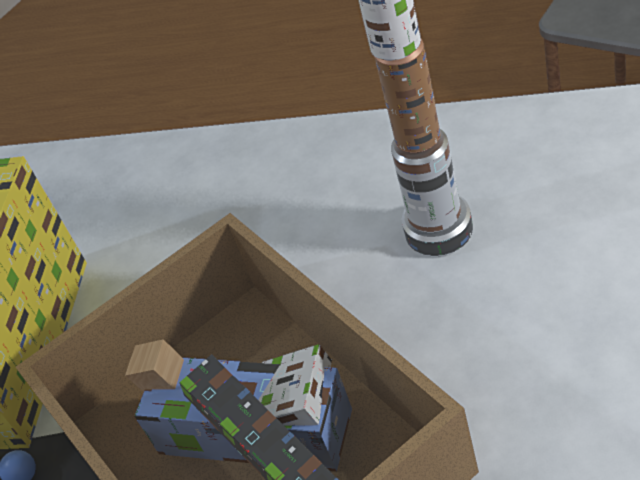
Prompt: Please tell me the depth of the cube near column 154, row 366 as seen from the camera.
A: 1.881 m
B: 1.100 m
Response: B

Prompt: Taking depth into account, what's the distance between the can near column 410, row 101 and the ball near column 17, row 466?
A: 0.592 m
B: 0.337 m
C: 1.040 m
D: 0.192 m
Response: A

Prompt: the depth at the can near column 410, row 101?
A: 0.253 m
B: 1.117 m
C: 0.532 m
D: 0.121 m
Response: B

